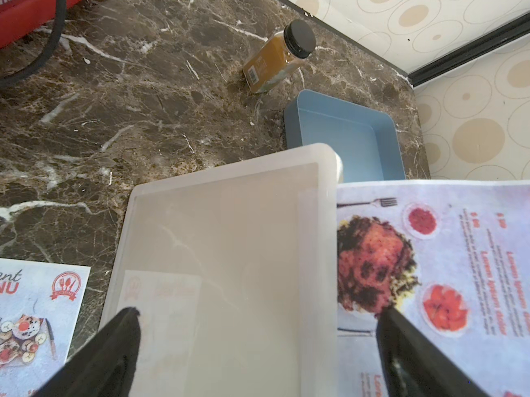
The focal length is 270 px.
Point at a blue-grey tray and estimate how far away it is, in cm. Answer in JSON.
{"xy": [354, 128], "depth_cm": 53.4}
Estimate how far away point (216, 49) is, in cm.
38.8
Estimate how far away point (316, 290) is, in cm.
13.0
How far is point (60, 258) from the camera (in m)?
0.238
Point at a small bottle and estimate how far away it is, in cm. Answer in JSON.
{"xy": [289, 47], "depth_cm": 33.1}
